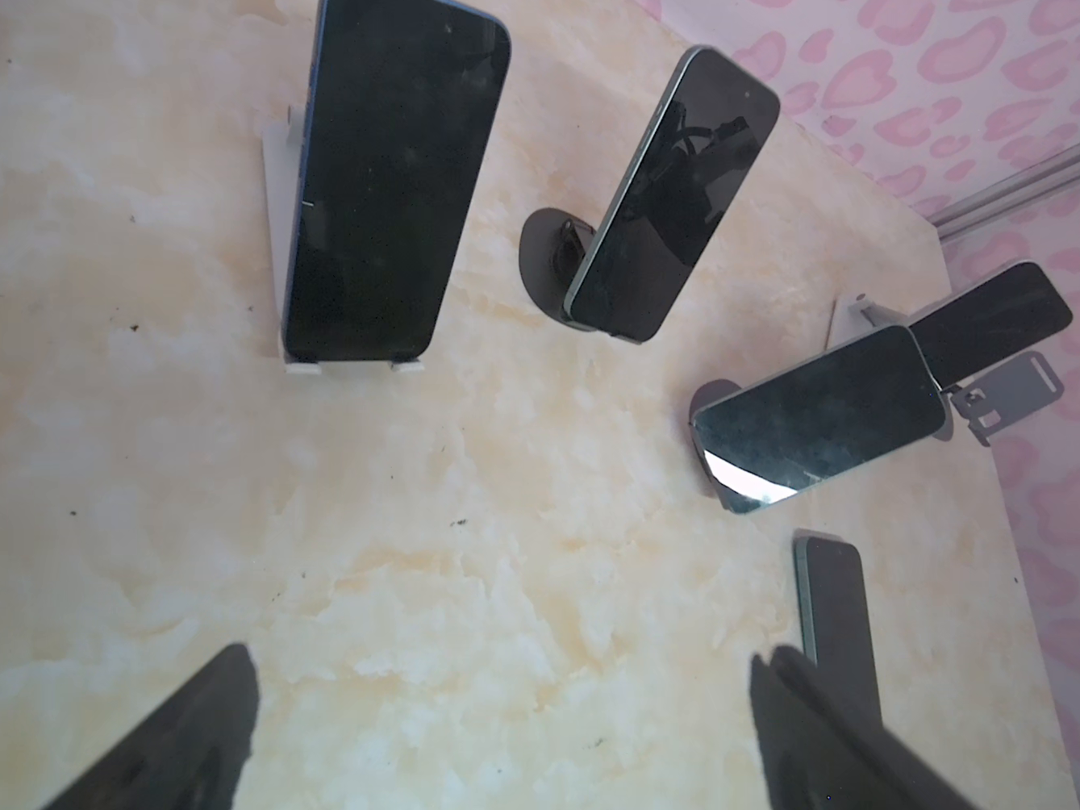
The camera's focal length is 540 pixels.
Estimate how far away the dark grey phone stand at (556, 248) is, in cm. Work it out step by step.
Physical span: about 7.9 cm
Opposite edges: (556, 321), (557, 209)
Apparent span = sqrt((557 - 556)^2 + (321 - 209)^2) = 112 px
Depth = focal length * physical span / apparent span = 540 * 7.9 / 112 = 38.1 cm
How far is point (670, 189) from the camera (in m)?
0.296
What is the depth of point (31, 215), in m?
0.226
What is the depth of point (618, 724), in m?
0.292
